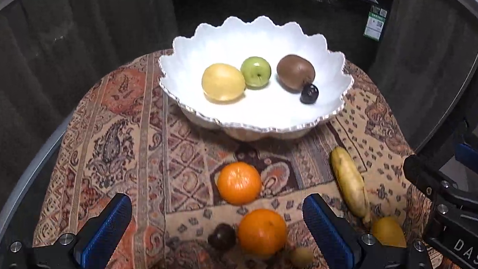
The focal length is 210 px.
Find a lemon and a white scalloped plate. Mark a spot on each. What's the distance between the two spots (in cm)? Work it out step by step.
Lemon: at (222, 81), depth ≈ 28.2 cm
White scalloped plate: at (271, 110), depth ≈ 29.7 cm
Difference across the image ≈ 8.1 cm
Depth difference = 29.7 − 28.2 = 1.5 cm
Straight-line distance = √(difference across the image² + depth difference²) = √(8.1² + 1.5²) = 8.2 cm
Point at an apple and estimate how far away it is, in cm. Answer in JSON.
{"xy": [254, 69], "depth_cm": 30.1}
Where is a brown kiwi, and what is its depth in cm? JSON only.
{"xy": [294, 70], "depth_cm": 29.0}
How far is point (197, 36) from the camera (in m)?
0.354
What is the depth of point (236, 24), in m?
0.370
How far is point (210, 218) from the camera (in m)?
0.215
